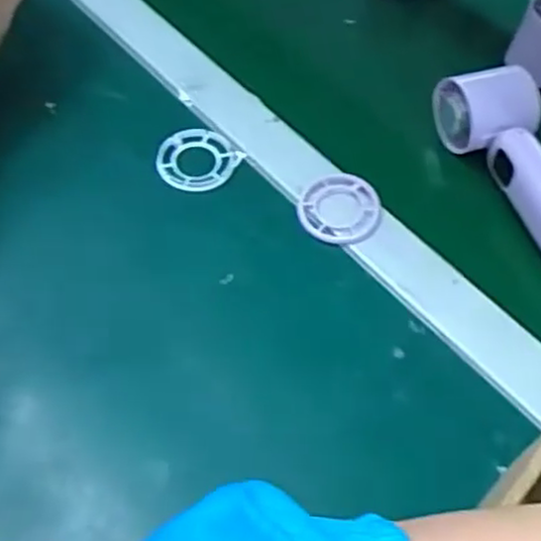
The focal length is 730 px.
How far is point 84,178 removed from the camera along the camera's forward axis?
1.635 feet

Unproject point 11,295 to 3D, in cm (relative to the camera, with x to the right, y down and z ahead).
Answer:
(-15.5, 1.5, 44.0)

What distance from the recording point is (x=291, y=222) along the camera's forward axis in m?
0.480

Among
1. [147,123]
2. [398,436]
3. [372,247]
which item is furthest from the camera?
[147,123]

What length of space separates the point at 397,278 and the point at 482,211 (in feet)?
0.339

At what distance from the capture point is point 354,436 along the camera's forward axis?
40.3cm

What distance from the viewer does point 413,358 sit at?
0.434 meters

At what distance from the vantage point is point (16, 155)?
19.36 inches

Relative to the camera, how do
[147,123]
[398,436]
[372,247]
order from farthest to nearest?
[147,123]
[372,247]
[398,436]

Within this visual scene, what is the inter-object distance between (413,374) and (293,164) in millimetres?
168

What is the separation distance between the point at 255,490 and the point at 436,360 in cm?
21.6

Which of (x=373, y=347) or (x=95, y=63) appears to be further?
(x=95, y=63)

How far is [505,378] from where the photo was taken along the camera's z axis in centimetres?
42.6

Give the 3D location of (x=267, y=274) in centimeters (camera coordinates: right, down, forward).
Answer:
(-0.2, 0.2, 46.0)

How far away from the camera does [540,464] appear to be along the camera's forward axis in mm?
321

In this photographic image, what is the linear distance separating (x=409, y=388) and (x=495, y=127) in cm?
19.4

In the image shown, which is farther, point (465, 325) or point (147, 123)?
point (147, 123)

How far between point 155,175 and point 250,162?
0.067 metres

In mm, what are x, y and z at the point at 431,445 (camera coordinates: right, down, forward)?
(87, 94, 406)

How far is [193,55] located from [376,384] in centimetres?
29.6

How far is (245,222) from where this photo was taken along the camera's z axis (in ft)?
1.583

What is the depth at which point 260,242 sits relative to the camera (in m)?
0.474

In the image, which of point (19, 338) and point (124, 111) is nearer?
point (19, 338)
